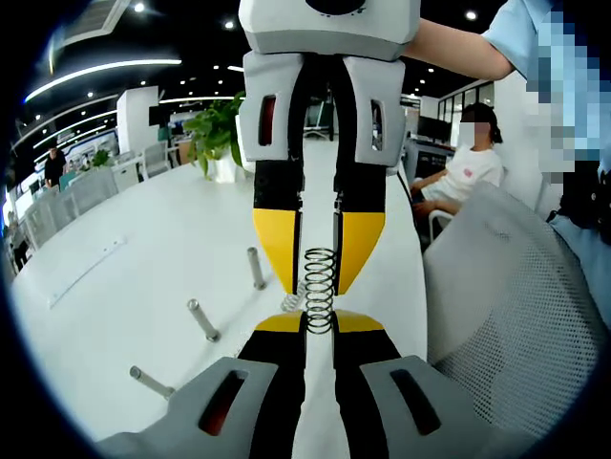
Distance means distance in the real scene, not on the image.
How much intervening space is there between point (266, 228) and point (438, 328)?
234 mm

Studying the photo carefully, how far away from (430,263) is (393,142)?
0.256 meters

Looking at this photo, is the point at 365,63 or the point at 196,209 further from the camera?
the point at 196,209

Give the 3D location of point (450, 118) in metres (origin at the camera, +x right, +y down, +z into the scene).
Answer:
(3.742, -2.879, 4.039)

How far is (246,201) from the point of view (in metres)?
0.483

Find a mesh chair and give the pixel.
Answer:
(516, 306)

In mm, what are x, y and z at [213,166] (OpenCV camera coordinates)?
(-343, -194, 615)

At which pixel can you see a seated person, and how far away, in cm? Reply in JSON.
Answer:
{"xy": [468, 163], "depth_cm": 77.2}

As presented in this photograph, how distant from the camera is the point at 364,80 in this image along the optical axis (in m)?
0.076

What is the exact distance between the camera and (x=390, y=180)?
0.664 metres

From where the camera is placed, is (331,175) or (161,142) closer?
(331,175)

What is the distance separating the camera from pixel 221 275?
255 millimetres

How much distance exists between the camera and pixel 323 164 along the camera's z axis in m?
0.826

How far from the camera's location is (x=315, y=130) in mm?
1635

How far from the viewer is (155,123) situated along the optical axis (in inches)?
94.26

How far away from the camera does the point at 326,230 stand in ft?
1.199

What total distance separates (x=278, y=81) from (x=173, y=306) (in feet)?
0.870

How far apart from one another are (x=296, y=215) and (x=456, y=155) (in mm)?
1198

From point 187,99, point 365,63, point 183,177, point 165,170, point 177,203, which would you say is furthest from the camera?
point 187,99
